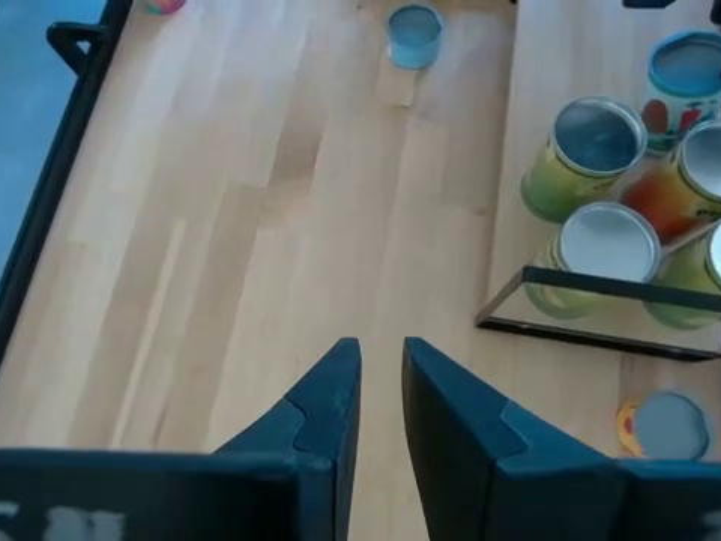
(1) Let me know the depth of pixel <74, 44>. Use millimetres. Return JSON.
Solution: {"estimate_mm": 582}
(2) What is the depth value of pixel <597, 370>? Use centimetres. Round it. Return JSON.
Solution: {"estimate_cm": 47}
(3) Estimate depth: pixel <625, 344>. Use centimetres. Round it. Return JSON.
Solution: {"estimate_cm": 46}
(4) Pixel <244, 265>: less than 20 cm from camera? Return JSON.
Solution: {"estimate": false}
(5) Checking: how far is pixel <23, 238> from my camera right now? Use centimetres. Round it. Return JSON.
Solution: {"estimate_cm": 52}
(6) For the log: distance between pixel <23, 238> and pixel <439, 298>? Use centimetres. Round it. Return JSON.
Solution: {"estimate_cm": 46}
